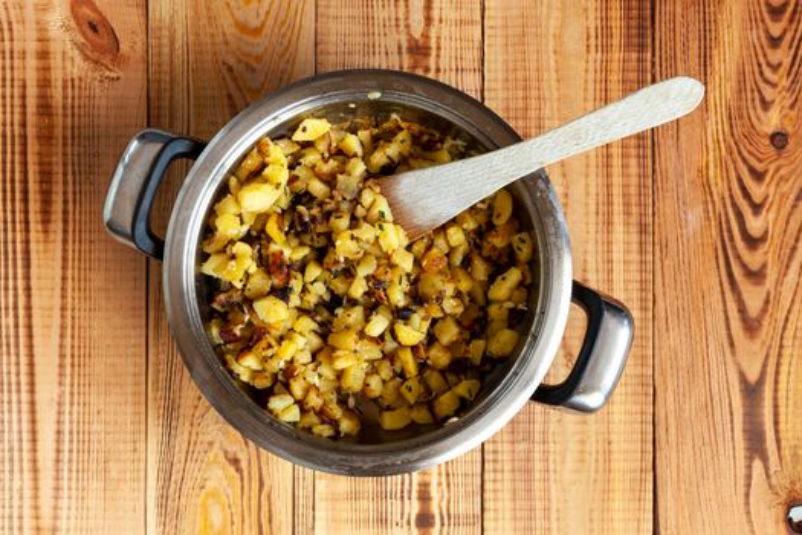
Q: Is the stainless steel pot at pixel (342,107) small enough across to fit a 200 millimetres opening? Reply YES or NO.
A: NO
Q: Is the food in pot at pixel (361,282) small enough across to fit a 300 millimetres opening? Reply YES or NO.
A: YES
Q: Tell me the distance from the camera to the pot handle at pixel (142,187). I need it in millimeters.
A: Around 955 millimetres
